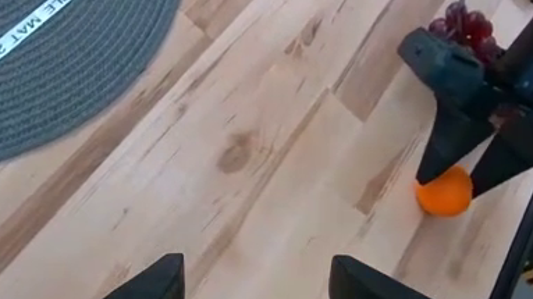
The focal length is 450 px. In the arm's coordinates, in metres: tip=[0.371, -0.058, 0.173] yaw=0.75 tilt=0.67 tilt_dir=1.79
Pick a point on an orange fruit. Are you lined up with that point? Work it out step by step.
Orange fruit: pixel (444, 192)
Where the gripper would land, going straight down: (129, 290)
Gap right in the image ~ 0.234 m
Gap up in the image ~ 0.076 m
Image right, in the arm's axes = (cos(yaw), sin(yaw)) = (cos(0.75), sin(0.75)) = (0.732, 0.682)
Image up, in the arm's axes = (-sin(yaw), cos(yaw)) = (-0.682, 0.732)
Move = gap right * image right + gap up * image up = 0.234 * (0.732, 0.682) + 0.076 * (-0.682, 0.732) = (0.119, 0.215) m
Goal = tip + move = (0.371, -0.058) + (0.119, 0.215) = (0.490, 0.157) m
Length of the move = sqrt(0.119**2 + 0.215**2) = 0.246 m
Lined up (within 0.02 m)? 0.246 >= 0.02, so no
